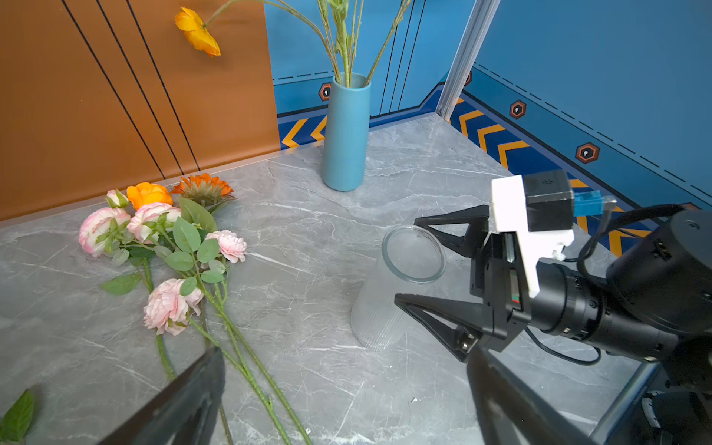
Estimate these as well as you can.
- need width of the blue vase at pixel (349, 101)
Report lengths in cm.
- That'd be about 8.3 centimeters.
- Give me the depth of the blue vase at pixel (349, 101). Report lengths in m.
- It's 0.430 meters away.
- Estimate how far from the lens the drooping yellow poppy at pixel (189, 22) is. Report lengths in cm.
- Maybe 36.2 centimeters.
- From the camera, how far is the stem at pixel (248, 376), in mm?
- 344 millimeters or so.
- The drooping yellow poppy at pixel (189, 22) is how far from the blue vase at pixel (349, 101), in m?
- Roughly 0.256 meters in a straight line.
